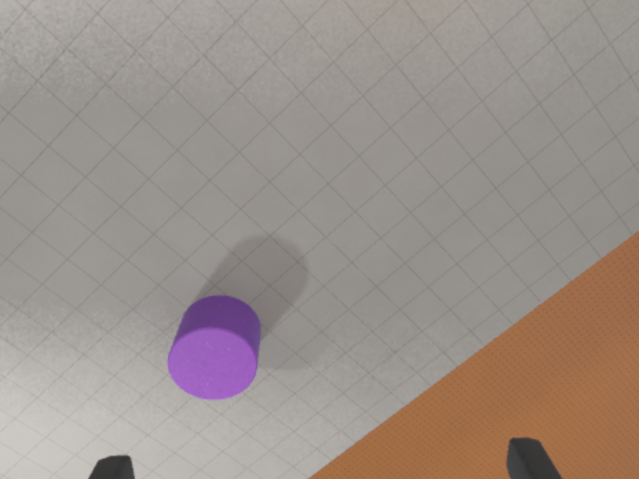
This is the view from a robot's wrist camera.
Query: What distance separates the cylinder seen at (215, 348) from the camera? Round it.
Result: The depth is 9 inches.
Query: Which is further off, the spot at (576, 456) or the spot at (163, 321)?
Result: Looks like the spot at (576, 456).
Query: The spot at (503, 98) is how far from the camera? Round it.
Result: It's roughly 8 inches from the lens.
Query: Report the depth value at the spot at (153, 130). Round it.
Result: Depth: 8 inches.
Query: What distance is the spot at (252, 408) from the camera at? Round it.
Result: It's about 11 inches away.
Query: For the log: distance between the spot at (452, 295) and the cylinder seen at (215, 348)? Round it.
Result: It's about 4 inches.
